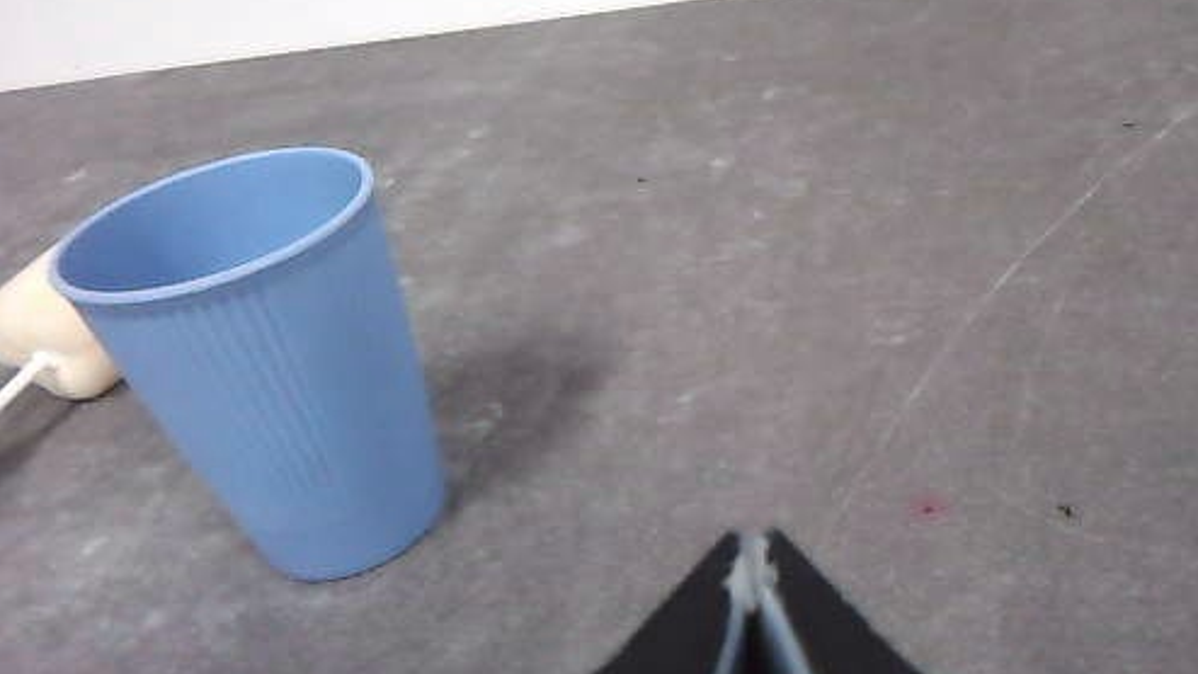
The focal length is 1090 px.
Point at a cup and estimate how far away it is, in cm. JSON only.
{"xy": [263, 362], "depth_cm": 25.4}
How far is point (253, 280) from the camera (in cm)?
24.4
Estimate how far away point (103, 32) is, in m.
0.784
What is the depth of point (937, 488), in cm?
31.2
